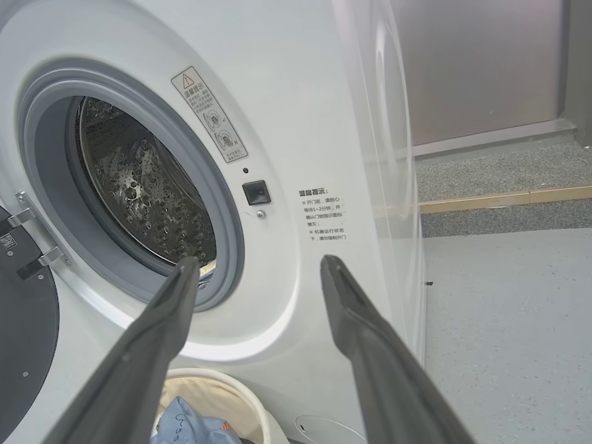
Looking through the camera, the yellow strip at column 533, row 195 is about 82.6cm away.
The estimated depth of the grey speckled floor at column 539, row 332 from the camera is 62.5cm.
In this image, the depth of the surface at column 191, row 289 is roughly 8.9cm.
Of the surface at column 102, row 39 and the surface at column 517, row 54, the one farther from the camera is the surface at column 517, row 54.
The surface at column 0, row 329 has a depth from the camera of 38.5cm.
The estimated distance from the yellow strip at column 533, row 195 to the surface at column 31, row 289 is 110.7cm.
